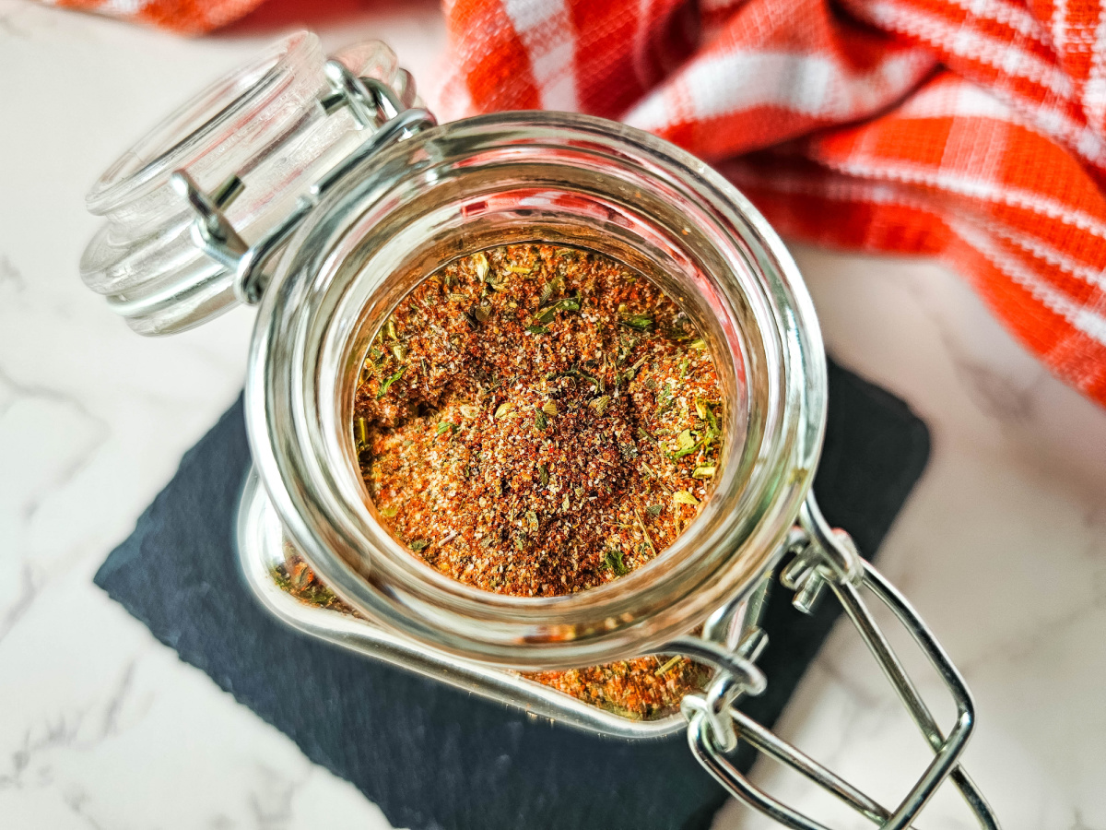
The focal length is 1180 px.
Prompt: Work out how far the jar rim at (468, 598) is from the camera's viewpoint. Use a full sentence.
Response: The jar rim at (468, 598) has a depth from the camera of 0.151 m.

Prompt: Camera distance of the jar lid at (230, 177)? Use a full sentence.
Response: The jar lid at (230, 177) sits 0.171 m from the camera.

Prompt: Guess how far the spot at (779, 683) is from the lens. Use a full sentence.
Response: The distance between the lens and the spot at (779, 683) is 0.226 m.

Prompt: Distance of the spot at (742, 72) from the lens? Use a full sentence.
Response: The spot at (742, 72) is at a depth of 0.225 m.

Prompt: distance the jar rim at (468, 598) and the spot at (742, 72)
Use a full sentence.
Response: A straight line from the jar rim at (468, 598) to the spot at (742, 72) would be 0.125 m long.

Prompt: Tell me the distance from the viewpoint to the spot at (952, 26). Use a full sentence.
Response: The camera sees the spot at (952, 26) at a depth of 0.225 m.

